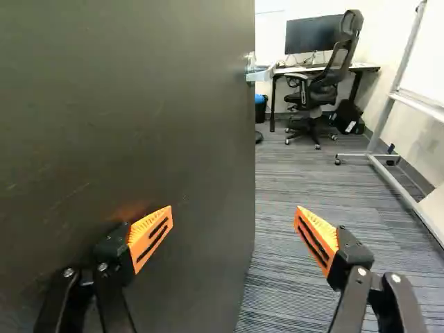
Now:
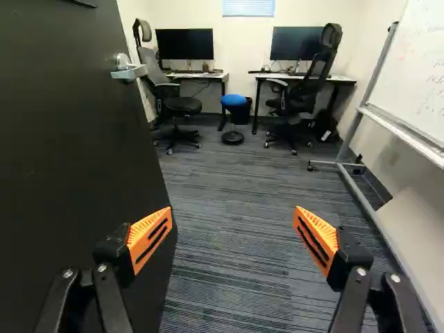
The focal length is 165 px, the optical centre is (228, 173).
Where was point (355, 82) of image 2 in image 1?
[379, 68]
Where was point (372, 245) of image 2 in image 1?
[417, 239]
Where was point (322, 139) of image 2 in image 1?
[346, 130]
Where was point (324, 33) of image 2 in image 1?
[344, 21]
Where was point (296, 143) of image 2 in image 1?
[319, 137]
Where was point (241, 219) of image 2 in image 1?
[270, 219]
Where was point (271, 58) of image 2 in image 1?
[286, 53]
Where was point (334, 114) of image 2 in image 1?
[358, 103]
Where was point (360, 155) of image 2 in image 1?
[392, 144]
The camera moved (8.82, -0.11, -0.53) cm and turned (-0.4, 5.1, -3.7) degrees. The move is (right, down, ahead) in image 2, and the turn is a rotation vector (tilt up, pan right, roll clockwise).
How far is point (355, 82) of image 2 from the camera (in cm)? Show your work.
In image 1: (379, 68)
Lens distortion: too large to triangulate
Estimated depth: about 202.8 cm
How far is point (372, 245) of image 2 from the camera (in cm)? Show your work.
In image 1: (417, 239)
Lens distortion: too large to triangulate
Estimated depth: about 110.1 cm
